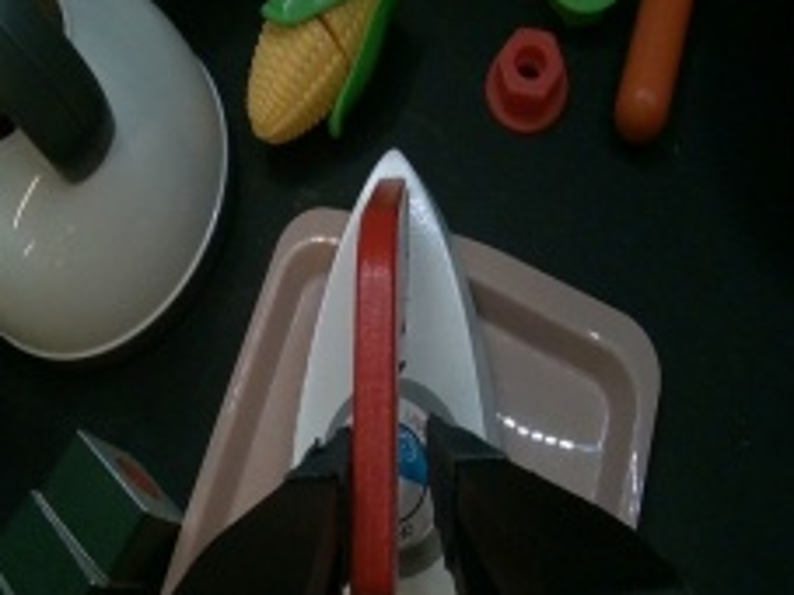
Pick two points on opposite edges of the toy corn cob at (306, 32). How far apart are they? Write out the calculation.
True size ≈ 4.4 cm
Edge pixels: (267, 19), (376, 57)
Apparent size = √((376 - 267)² + (57 - 19)²) = 115 px
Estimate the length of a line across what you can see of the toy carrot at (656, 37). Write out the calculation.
True size ≈ 1.8 cm
Edge pixels: (635, 32), (683, 43)
Apparent size = √((683 - 635)² + (43 - 32)²) = 49 px
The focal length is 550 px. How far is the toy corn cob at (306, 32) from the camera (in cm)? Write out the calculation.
Distance = focal length · true size / apparent size = 550 · 4.4 / 115 = 21.0 cm
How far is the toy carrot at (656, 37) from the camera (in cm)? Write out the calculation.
Distance = focal length · true size / apparent size = 550 · 1.8 / 49 = 20.2 cm
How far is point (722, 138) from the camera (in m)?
0.21
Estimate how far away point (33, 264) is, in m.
0.19
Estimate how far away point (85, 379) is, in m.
0.23
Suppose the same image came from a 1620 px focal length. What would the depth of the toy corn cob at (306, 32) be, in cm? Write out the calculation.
Distance = focal length · true size / apparent size = 1620 · 4.4 / 115 = 62.0 cm
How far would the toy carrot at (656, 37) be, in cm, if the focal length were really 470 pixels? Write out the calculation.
Distance = focal length · true size / apparent size = 470 · 1.8 / 49 = 17.3 cm
